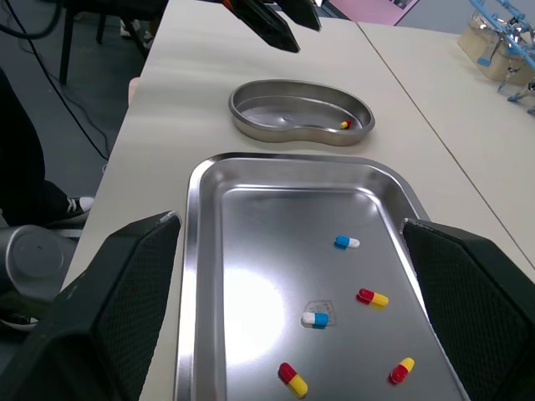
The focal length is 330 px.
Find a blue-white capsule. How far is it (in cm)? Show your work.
Location: (318, 319)
Endpoints: (302, 319), (328, 319)
Size in the image = 328 - 302 = 26 px
True size ~ 1.8 cm
Distance = focal length * true size / size in the image = 330 * 1.8 / 26 = 22.8 cm
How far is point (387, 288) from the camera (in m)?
0.261
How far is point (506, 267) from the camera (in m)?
0.067
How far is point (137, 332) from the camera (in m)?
0.068
